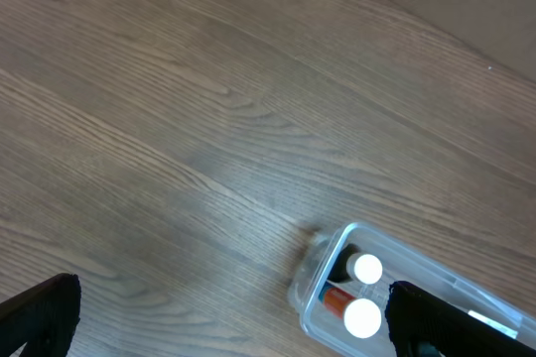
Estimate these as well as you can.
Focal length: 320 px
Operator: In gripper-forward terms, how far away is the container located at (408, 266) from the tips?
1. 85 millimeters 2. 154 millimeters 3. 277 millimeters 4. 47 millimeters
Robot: 3
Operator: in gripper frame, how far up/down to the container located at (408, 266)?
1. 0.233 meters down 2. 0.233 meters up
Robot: 1
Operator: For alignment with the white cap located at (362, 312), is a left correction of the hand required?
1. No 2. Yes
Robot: 1
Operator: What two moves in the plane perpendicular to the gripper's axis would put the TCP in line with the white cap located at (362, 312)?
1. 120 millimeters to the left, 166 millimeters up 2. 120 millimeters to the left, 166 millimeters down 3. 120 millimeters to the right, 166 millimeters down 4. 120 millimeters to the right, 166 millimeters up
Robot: 3
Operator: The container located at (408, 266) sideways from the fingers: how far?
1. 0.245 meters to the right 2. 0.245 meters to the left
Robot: 1
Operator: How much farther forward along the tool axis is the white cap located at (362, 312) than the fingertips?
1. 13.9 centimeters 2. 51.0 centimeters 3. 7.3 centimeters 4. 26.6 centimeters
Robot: 1
